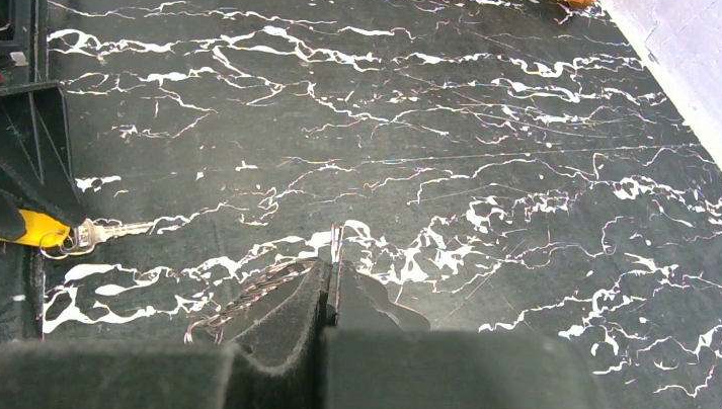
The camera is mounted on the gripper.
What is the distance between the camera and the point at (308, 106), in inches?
15.2
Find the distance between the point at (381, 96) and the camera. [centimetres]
42.1
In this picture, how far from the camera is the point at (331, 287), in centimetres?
11.5
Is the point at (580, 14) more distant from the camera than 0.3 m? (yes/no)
Yes.
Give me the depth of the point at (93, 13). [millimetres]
365
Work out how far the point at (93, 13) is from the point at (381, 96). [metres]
0.256
